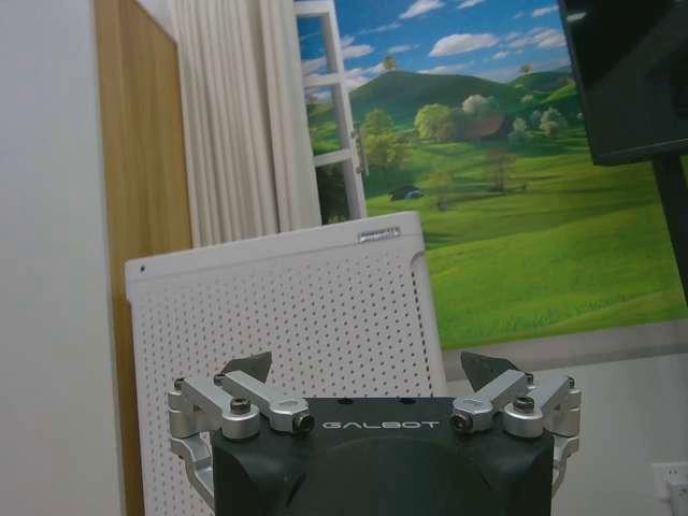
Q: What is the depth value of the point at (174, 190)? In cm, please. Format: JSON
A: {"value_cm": 112.8}
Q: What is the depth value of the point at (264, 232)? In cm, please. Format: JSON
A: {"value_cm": 113.8}
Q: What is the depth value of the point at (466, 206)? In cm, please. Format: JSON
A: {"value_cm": 120.5}
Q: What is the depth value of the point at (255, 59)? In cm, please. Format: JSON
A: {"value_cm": 122.9}
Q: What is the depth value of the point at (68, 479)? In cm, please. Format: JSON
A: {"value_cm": 79.5}
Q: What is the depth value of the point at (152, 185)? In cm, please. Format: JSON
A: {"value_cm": 102.9}
